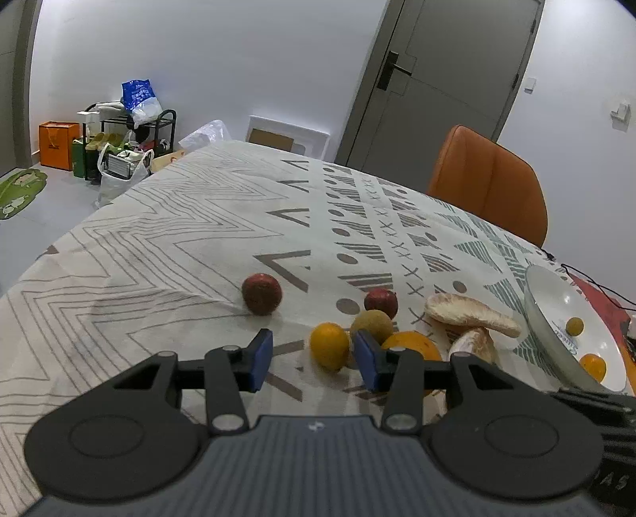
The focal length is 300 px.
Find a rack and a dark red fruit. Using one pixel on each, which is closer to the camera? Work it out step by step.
Rack: pixel (162, 121), depth ≈ 140.5 cm
Dark red fruit: pixel (261, 289), depth ≈ 17.8 cm
Depths: 17.8 < 140.5
Closer: dark red fruit
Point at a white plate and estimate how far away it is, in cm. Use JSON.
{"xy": [553, 300], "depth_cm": 30.5}
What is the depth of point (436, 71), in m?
1.274
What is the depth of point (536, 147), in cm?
110.7
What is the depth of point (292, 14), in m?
1.143
